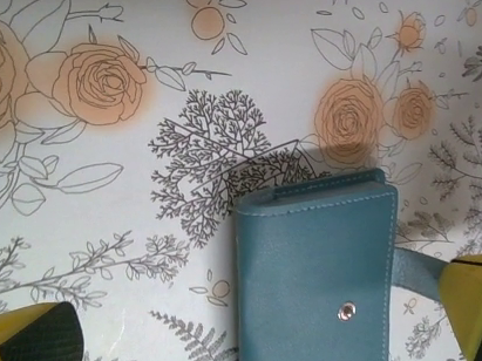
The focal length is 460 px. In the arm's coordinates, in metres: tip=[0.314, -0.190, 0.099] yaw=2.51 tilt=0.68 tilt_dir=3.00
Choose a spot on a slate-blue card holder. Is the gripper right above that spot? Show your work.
Slate-blue card holder: pixel (314, 239)
Spot straight below the gripper: (161, 223)
Offset right in the image: about 0.053 m
Offset up in the image: about -0.011 m
Image right, in the arm's axes = (cos(yaw), sin(yaw)) = (cos(2.51), sin(2.51)) = (-0.807, 0.590)
Image up, in the arm's axes = (-sin(yaw), cos(yaw)) = (-0.590, -0.807)
Move = offset right * image right + offset up * image up = 0.053 * (-0.807, 0.590) + (-0.011) * (-0.590, -0.807) = (-0.036, 0.040) m
New position = tip + move = (0.314, -0.190) + (-0.036, 0.040) = (0.278, -0.150) m
Length of the move = sqrt((-0.036)^2 + 0.040^2) = 0.054 m
Lined up (within 0.02 m)? 0.054 >= 0.02, so no
